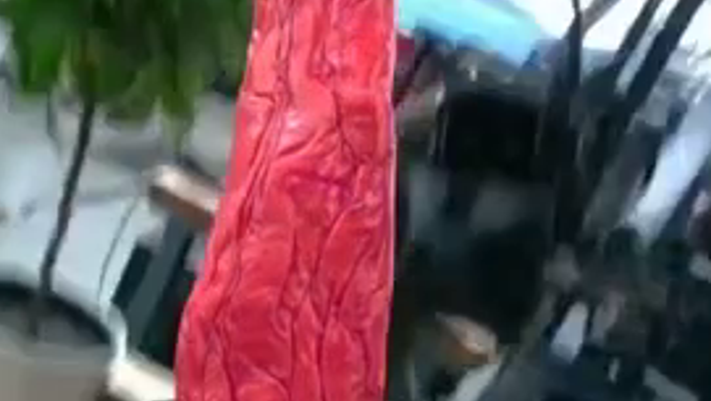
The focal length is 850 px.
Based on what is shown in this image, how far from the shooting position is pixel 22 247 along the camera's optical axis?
3.40m

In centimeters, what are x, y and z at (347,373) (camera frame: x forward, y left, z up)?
(9.8, 0.1, -2.0)

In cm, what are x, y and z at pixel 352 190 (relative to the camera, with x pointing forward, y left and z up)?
(10.4, 0.1, 0.1)

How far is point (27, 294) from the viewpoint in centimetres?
60.2

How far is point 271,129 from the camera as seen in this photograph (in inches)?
4.23

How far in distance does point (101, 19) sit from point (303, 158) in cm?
38.2

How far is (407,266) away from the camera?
41.3 centimetres

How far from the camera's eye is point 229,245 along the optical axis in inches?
3.96

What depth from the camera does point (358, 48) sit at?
11.2 centimetres

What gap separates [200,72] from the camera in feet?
1.62

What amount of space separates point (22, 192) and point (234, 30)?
3.88 metres

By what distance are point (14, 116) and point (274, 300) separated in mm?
5595

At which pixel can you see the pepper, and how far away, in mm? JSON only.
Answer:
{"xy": [289, 237], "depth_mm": 101}

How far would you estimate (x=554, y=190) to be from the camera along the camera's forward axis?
41.0 cm
